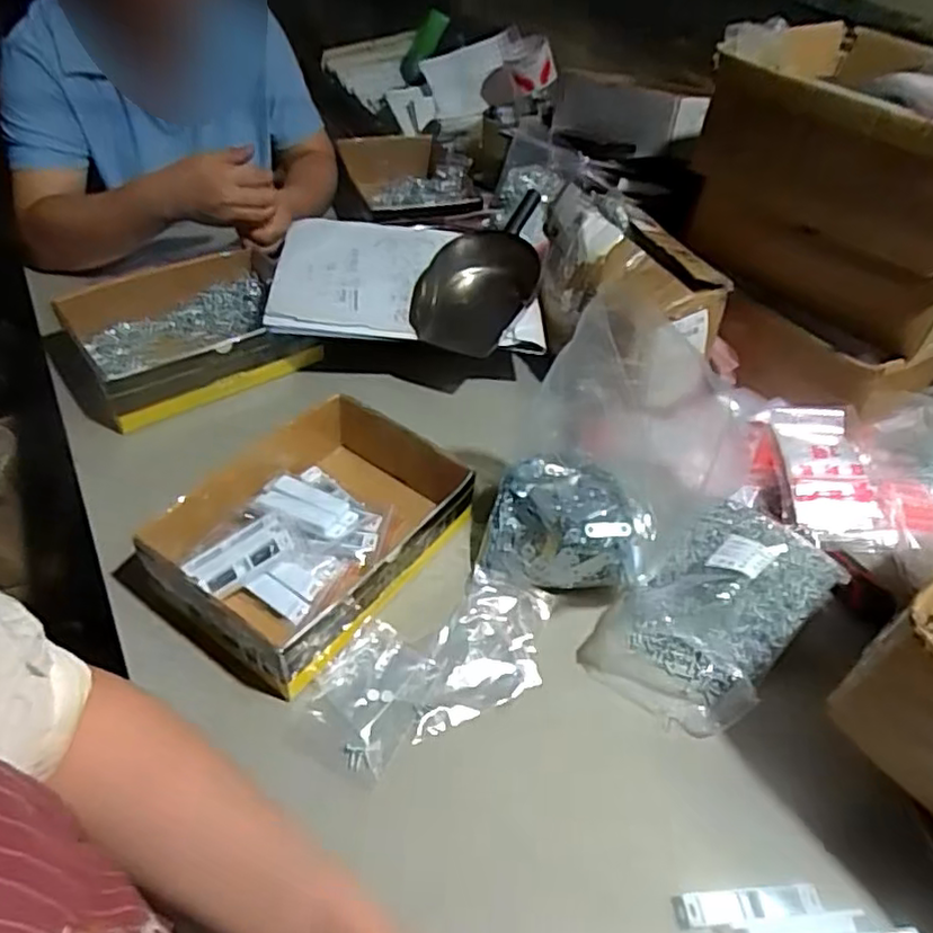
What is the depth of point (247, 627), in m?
0.609
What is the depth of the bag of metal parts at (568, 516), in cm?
66.4
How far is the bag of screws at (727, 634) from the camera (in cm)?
62.1
